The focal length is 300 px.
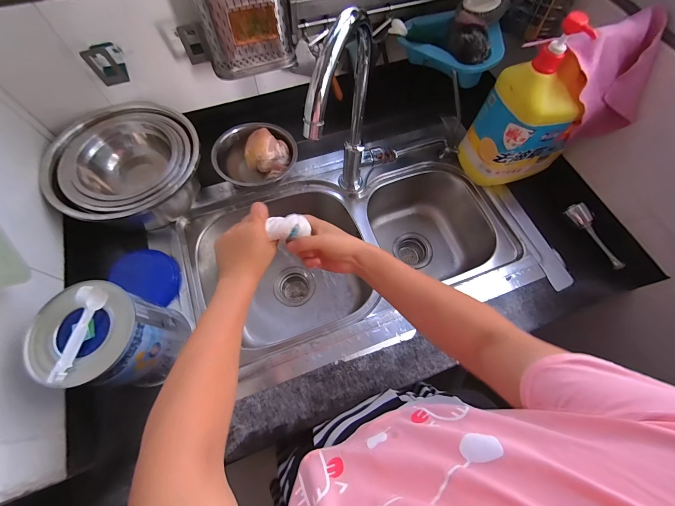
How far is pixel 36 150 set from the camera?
52.1 centimetres

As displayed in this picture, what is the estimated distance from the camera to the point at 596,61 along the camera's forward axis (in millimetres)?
460

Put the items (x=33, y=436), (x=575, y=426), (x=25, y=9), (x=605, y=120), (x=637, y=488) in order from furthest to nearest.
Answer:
(x=605, y=120)
(x=25, y=9)
(x=33, y=436)
(x=575, y=426)
(x=637, y=488)

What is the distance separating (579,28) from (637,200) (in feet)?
1.34

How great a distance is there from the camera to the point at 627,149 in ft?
1.95

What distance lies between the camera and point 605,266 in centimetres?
65.2

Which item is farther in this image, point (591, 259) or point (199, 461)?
point (591, 259)

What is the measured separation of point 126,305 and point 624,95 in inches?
32.90

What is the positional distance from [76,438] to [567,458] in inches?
23.68

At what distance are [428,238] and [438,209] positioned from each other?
88mm

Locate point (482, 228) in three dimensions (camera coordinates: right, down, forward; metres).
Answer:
(0.369, -0.063, 0.755)

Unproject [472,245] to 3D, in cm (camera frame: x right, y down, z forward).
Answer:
(36.5, -2.0, 80.0)

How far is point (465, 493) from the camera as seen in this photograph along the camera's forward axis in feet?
0.65

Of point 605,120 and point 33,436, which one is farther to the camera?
point 605,120

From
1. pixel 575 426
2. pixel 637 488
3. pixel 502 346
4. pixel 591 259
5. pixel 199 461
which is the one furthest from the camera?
pixel 591 259

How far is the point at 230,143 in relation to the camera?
63.0 cm

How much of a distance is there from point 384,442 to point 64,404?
467 millimetres

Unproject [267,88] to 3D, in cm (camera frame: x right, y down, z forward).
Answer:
(-16.6, -39.1, 70.2)

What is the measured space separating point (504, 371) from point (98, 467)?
608mm

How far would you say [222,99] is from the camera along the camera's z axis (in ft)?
2.22

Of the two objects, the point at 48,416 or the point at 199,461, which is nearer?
the point at 199,461

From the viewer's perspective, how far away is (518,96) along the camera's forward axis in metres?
0.50

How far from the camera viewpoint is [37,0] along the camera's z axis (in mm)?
442
